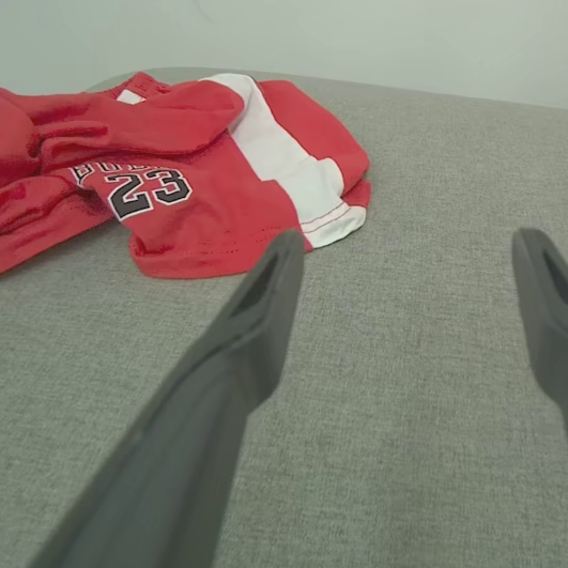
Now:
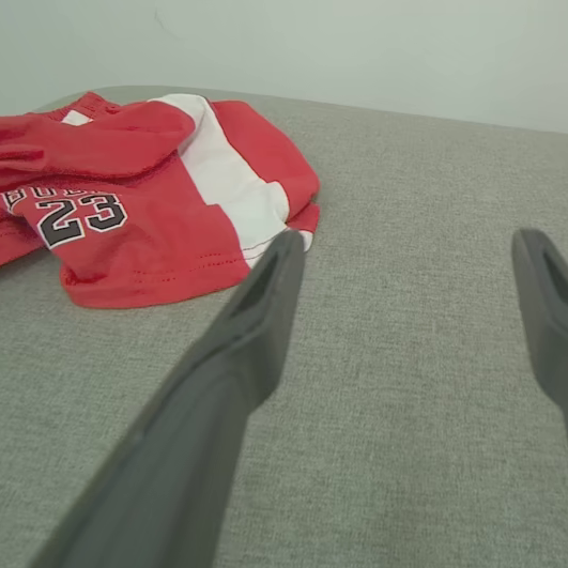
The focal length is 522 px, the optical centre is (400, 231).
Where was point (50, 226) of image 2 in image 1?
[120, 199]
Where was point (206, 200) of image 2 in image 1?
[261, 176]
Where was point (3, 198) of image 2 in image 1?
[72, 172]
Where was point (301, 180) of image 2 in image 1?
[351, 157]
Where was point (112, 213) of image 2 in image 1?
[177, 187]
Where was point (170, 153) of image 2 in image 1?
[222, 131]
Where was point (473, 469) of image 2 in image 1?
[536, 434]
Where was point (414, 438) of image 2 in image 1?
[477, 404]
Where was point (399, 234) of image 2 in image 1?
[450, 210]
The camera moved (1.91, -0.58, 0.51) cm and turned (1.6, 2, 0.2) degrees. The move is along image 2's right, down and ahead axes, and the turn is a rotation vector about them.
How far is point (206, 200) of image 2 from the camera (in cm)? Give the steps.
In image 1: (261, 176)
Lens distortion: small
Without the rotation = (261, 176) rotated by (-1.6, -2, -0.2) degrees = (242, 191)
Disparity in x = 242 - 206 = 36 px
Pixels from centre = 242 - 400 = -158 px
Depth = (focal length * move right - pixels from centre * move ahead) / disparity = (522 * 1.91 - (-158) * 0.51) / 36 = (997.02 - (-80.58)) / 36 = 1077.6 / 36 = 29.9 cm
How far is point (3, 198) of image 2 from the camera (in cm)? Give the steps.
In image 1: (72, 172)
Lens distortion: too large to triangulate
Depth: about 25.1 cm
